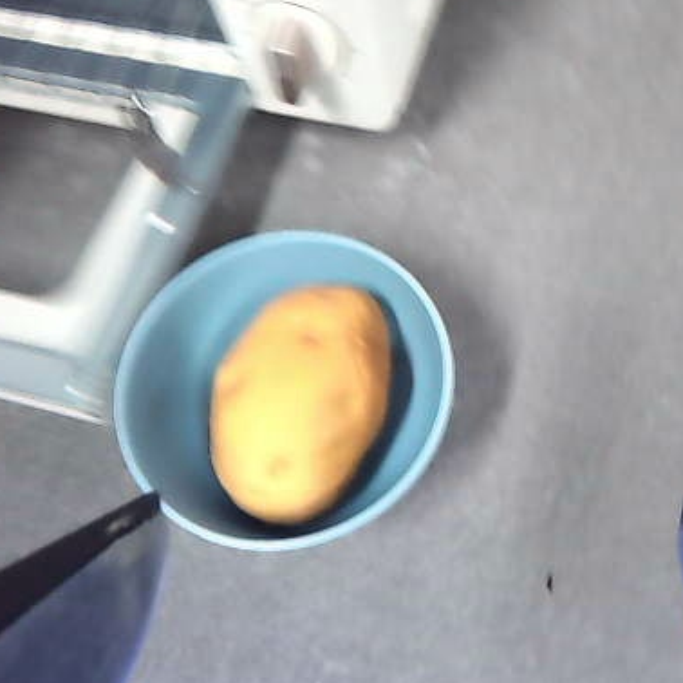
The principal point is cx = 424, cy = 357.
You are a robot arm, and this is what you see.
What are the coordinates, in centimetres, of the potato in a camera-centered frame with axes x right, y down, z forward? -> -4.3, 0.8, 28.8
